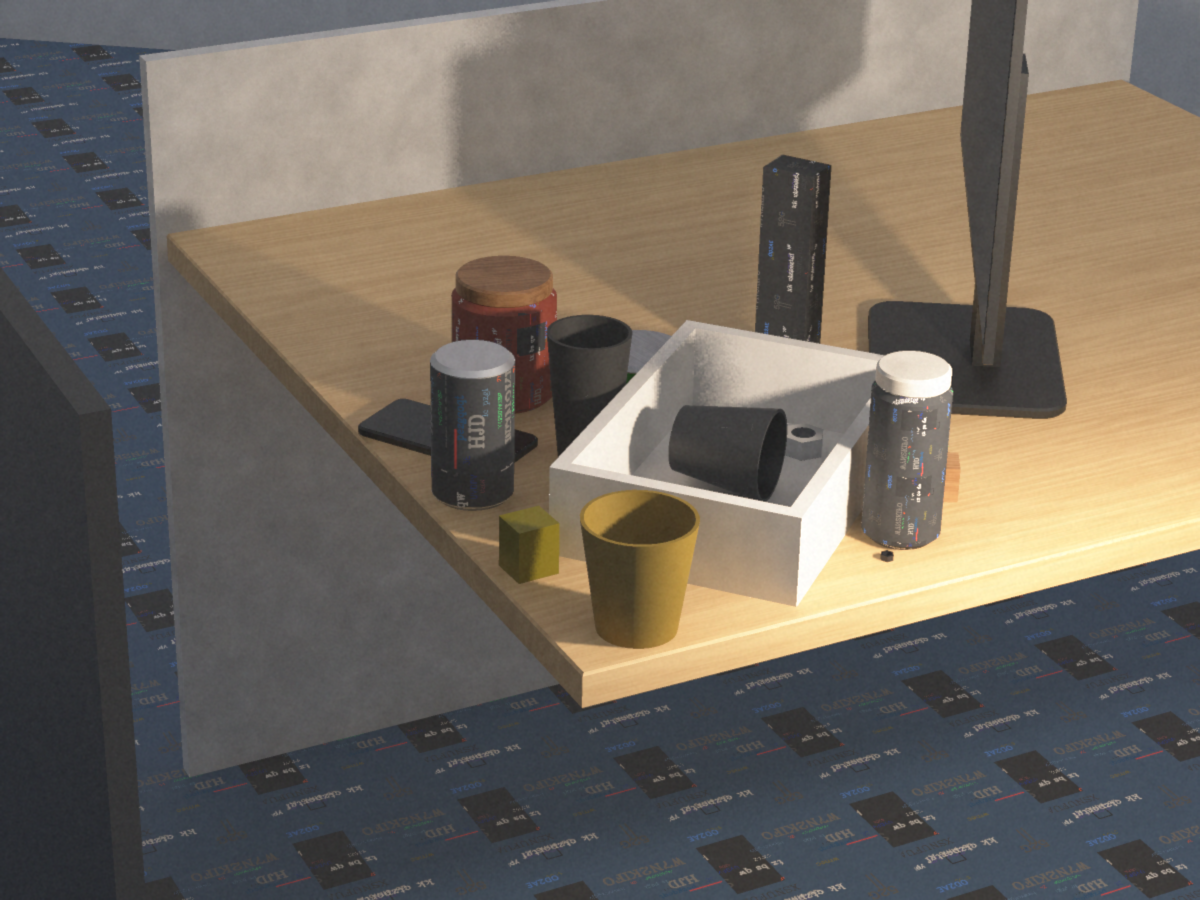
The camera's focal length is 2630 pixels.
By my estimate, the jar at (509, 317) is 2.19 metres from the camera.
The z-distance from the camera to the cup at (730, 447) is 2.06 metres.
Relative to the camera, the point at (590, 307) sits at a depth of 2.44 metres.
Depth-wise, of the monitor at (987, 176) and the point at (522, 98), the nearer is the monitor at (987, 176).
The range from the camera to the point at (618, 618) is 1.88 metres.
